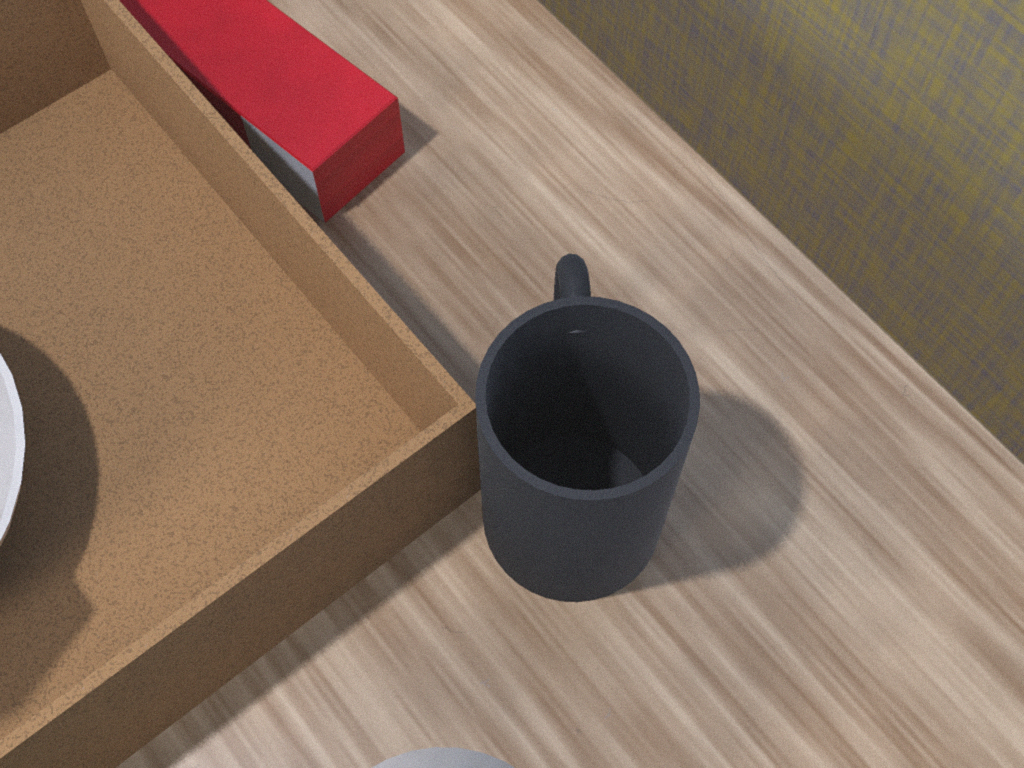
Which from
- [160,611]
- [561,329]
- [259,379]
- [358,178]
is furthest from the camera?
[358,178]

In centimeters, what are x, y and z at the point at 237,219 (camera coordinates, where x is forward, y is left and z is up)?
(52.0, 11.3, 6.8)

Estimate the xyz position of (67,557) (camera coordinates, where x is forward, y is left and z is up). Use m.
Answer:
(0.458, 0.162, -0.063)

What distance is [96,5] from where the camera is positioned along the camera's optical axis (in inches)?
19.48

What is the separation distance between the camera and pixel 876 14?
0.64 metres

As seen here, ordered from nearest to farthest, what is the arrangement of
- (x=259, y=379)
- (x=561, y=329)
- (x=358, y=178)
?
(x=561, y=329) → (x=259, y=379) → (x=358, y=178)

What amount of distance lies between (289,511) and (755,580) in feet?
0.57

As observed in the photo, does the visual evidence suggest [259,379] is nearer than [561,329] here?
No

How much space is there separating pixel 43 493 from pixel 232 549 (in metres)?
0.08

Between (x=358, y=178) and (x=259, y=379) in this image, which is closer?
(x=259, y=379)

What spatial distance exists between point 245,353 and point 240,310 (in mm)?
20

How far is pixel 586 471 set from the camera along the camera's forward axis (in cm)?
47.2

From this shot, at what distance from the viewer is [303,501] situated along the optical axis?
1.534 ft

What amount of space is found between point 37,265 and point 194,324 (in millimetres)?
72

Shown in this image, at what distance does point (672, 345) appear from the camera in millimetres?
379

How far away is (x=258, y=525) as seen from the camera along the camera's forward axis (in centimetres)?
46.3

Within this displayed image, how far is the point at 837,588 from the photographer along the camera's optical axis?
45.6cm

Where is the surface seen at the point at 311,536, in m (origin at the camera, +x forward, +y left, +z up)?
(0.392, 0.062, -0.047)

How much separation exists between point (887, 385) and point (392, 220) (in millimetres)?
210

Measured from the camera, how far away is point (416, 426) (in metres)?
0.48

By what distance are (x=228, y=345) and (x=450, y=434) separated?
13.1cm

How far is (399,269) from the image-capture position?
0.51 metres
